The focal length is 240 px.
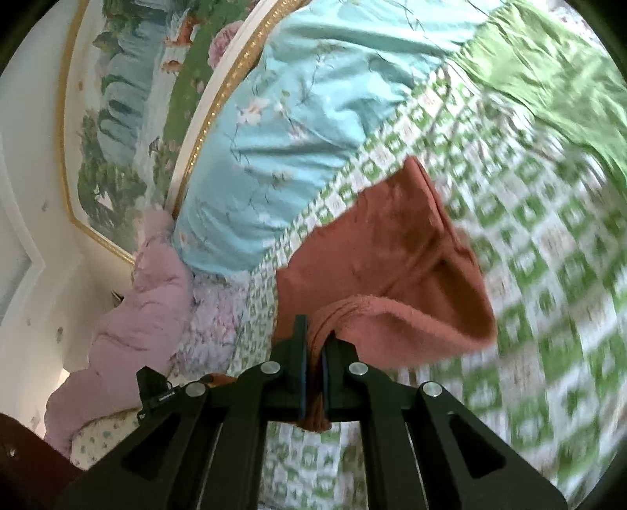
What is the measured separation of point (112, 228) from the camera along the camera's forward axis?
1.194 m

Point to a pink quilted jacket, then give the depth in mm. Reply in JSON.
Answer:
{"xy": [137, 306], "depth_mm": 775}

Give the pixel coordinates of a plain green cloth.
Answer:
(549, 79)

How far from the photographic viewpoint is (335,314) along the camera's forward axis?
0.106 meters

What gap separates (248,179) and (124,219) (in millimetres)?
1098

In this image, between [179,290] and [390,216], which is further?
[179,290]

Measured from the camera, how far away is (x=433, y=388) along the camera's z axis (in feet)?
0.209

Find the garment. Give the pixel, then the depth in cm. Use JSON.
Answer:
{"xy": [384, 251], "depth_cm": 39.5}

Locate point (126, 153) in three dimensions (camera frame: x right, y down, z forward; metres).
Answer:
(-0.850, -0.482, 0.790)

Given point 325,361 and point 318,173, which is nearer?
point 325,361

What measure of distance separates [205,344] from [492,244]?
88.2 centimetres

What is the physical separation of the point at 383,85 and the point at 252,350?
776 mm

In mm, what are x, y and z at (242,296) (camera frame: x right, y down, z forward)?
(-253, 142, 857)

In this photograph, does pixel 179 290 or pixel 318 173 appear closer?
pixel 318 173

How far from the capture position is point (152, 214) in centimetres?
95.9

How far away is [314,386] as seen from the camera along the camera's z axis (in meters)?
0.087

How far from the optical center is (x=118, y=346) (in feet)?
2.063

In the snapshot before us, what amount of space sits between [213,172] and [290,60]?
0.365 meters

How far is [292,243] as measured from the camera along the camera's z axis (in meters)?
0.669

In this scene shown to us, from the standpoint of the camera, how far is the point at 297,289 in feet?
1.843
